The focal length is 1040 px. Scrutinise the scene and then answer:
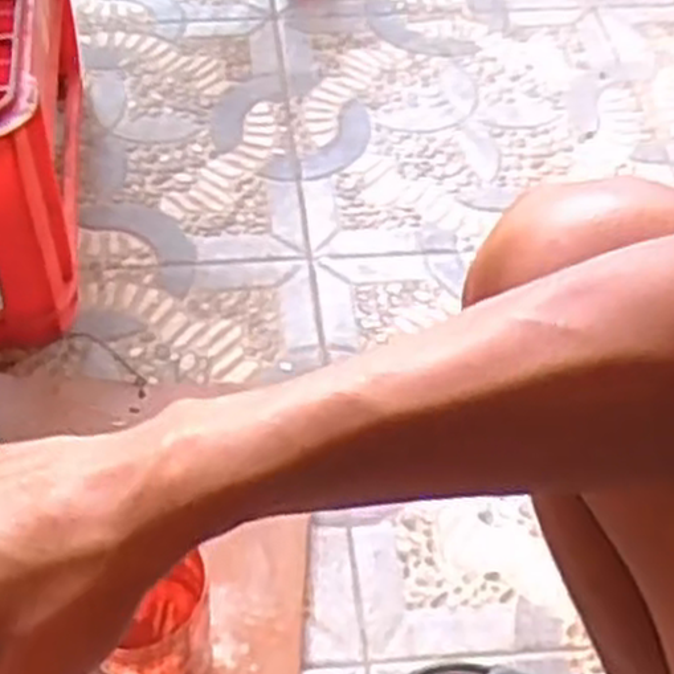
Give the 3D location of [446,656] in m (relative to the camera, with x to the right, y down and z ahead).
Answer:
(0.080, 0.233, 0.783)

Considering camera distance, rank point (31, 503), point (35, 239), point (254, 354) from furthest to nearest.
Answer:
point (254, 354), point (35, 239), point (31, 503)

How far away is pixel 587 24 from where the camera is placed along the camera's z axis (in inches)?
49.47

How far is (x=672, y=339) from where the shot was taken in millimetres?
331

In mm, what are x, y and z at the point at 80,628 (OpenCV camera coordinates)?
(-71, 81, 290)

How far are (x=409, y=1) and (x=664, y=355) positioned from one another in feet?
3.337

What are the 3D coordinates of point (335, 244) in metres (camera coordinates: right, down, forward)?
(-0.002, -0.091, 1.018)

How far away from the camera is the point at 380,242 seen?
101.8 cm

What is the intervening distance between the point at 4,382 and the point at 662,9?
2.969 feet

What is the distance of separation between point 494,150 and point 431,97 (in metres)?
0.105

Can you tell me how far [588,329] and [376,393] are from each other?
0.230 ft

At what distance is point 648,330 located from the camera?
32.9 cm

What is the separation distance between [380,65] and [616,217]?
2.684ft

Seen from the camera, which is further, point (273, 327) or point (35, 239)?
point (273, 327)

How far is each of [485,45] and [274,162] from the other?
1.026ft

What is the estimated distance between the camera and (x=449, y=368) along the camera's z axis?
0.324 metres

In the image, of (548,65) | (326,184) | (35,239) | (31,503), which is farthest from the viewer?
(548,65)

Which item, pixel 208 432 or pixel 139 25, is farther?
pixel 139 25

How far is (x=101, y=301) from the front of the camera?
0.964 m

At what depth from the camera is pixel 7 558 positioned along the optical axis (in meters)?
0.286

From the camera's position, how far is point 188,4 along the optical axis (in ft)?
4.068

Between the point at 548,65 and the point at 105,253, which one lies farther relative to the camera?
the point at 548,65

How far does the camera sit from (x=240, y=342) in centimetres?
93.6
